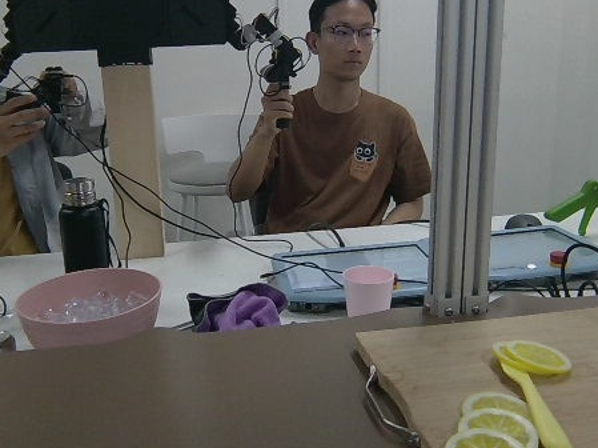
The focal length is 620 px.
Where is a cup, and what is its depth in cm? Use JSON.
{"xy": [369, 284], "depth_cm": 88.8}
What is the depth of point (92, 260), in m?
0.98
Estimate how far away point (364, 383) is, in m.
0.59
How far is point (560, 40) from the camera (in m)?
2.65
